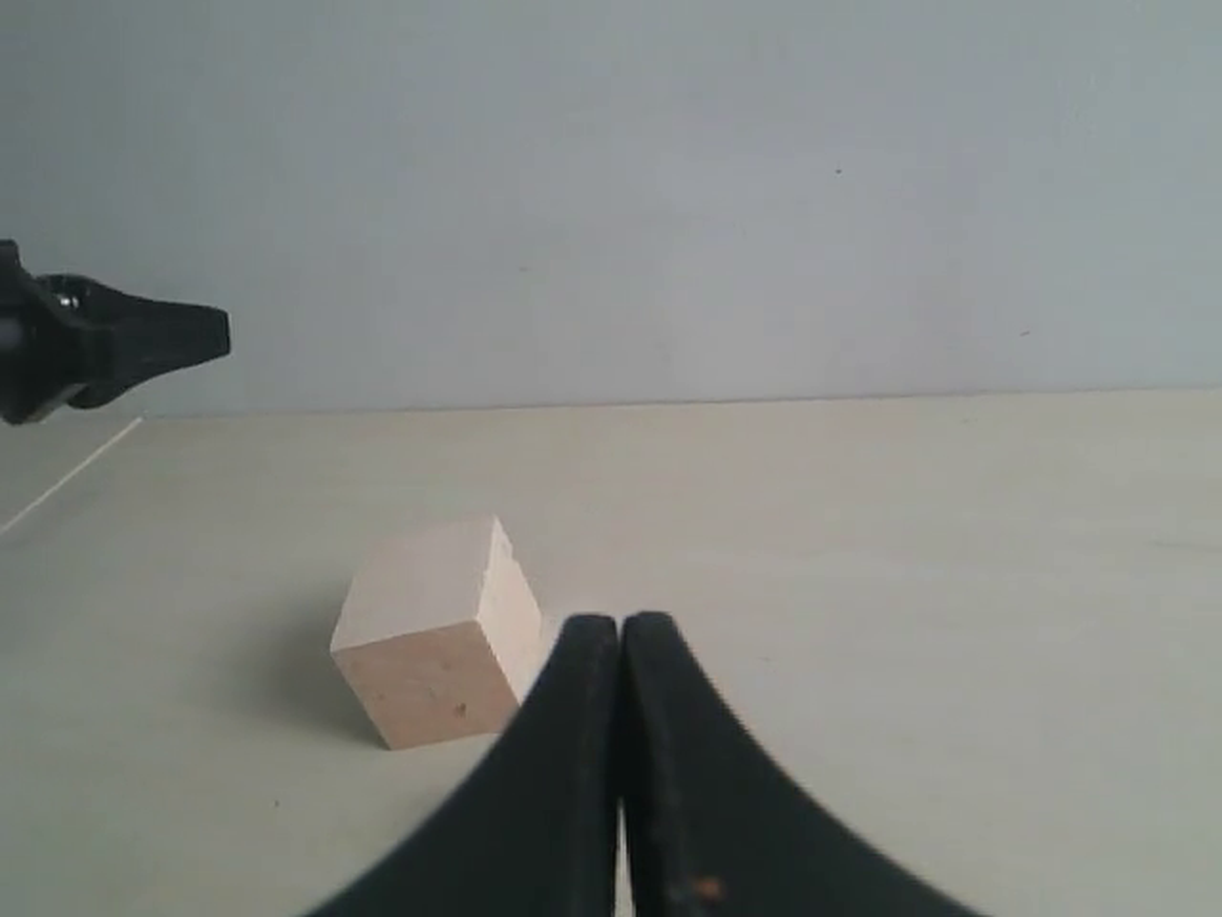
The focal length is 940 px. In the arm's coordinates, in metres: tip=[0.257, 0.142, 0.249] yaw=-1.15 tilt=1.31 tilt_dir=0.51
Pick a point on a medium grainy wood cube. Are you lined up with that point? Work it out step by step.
Medium grainy wood cube: pixel (434, 644)
Going straight down, the gripper lands: below the image
Gap right in the image ~ -0.154 m
Gap up in the image ~ 0.228 m
Image right, in the arm's axes = (cos(yaw), sin(yaw)) = (cos(-1.15), sin(-1.15)) = (0.408, -0.913)
Image up, in the arm's axes = (-sin(yaw), cos(yaw)) = (0.913, 0.408)
Move = gap right * image right + gap up * image up = -0.154 * (0.408, -0.913) + 0.228 * (0.913, 0.408) = (0.145, 0.234) m
Goal = tip + move = (0.257, 0.142) + (0.145, 0.234) = (0.402, 0.376) m
Length of the move = sqrt(0.145**2 + 0.234**2) = 0.275 m
Lined up (within 0.02 m)? 0.275 >= 0.02, so no
